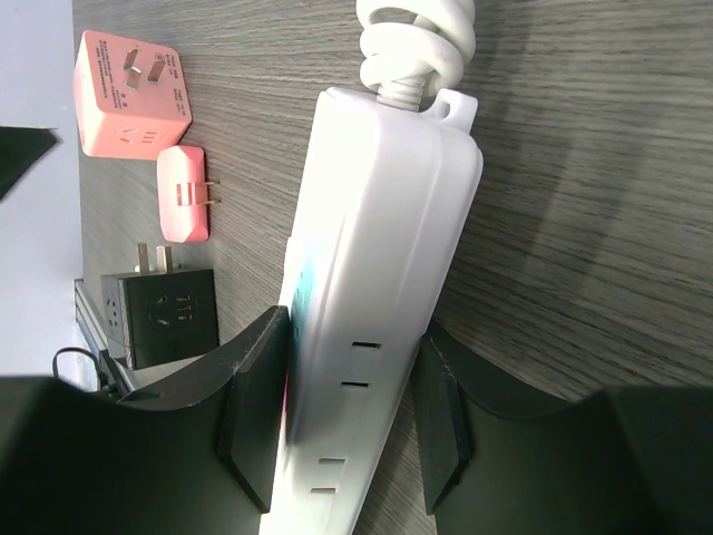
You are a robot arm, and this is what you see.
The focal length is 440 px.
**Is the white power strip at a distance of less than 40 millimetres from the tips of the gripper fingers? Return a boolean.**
False

